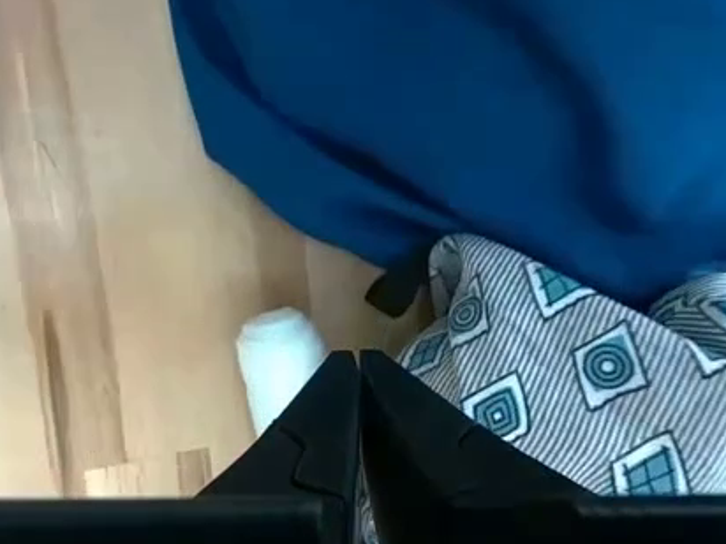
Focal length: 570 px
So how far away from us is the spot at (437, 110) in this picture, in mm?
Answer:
Roughly 175 millimetres.
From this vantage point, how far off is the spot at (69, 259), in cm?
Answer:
Maybe 18.7 centimetres.
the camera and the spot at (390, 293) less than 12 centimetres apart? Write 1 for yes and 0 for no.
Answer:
0
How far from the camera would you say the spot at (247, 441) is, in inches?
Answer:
Roughly 8.3 inches.
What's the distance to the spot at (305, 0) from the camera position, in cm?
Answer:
17.5 centimetres from the camera.
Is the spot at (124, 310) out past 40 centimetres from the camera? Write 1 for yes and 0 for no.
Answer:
0
